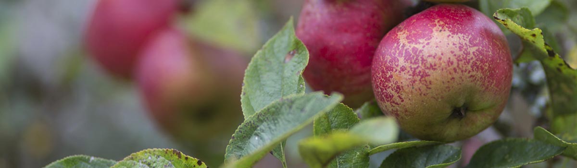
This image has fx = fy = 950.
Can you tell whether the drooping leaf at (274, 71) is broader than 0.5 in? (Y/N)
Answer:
Y
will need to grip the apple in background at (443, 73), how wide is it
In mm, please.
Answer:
That'd be about 71 mm.
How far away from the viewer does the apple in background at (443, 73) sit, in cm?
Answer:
I'd say 46.1 cm.
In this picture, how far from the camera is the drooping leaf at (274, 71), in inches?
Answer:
I'd estimate 20.1 in.
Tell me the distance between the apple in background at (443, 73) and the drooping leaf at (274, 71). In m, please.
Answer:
0.096 m
